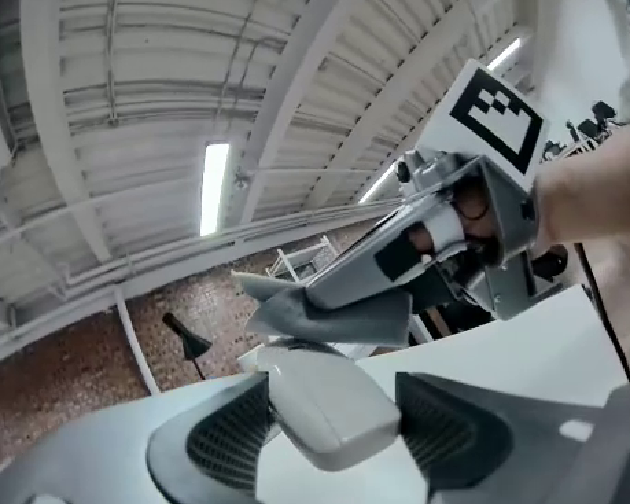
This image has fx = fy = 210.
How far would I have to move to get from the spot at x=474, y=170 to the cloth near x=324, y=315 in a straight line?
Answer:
12.1 centimetres
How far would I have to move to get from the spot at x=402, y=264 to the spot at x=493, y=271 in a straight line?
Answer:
6.2 centimetres
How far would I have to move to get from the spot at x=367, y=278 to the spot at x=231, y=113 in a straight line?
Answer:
238.3 centimetres
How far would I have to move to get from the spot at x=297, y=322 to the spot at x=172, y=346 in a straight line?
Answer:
295.4 centimetres
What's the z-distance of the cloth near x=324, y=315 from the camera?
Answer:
13.1 centimetres
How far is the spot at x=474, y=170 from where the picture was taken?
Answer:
8.8 centimetres
